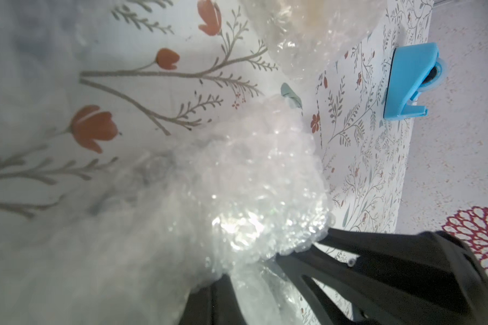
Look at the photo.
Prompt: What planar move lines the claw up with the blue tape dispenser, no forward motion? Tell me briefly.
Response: The offset is 0.299 meters to the right and 0.059 meters up.

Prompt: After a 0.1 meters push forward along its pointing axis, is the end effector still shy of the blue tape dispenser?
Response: yes

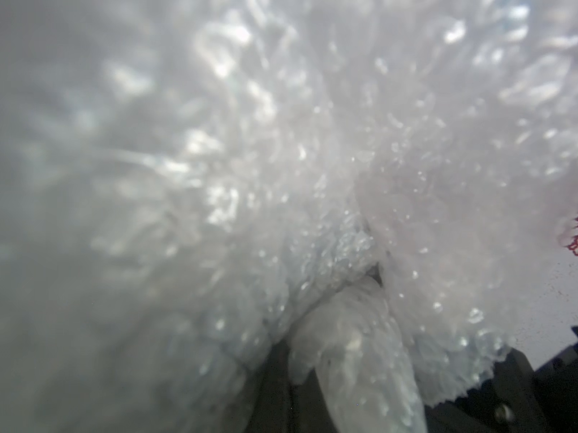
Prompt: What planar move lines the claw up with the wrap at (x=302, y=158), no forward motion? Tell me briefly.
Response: The offset is 0.000 meters to the right and 0.070 meters up.

